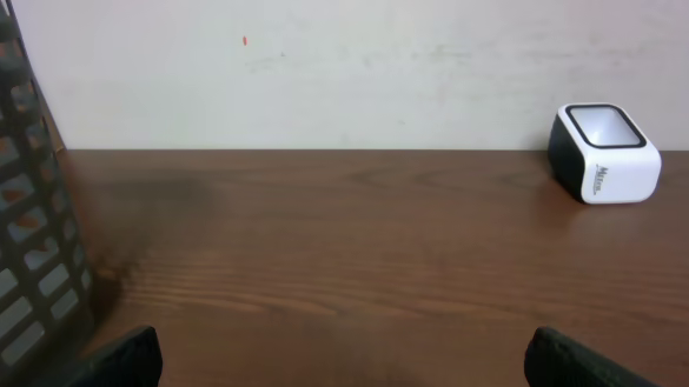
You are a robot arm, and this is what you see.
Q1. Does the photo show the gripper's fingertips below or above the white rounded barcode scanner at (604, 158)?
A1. The gripper's fingertips appear below the white rounded barcode scanner at (604, 158) in the photo.

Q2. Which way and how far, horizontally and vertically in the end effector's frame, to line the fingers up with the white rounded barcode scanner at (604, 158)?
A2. You'd move 28.9 centimeters to the right and 5.8 centimeters down.

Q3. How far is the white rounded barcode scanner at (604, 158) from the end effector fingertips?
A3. Around 44.3 centimeters, I'd say.

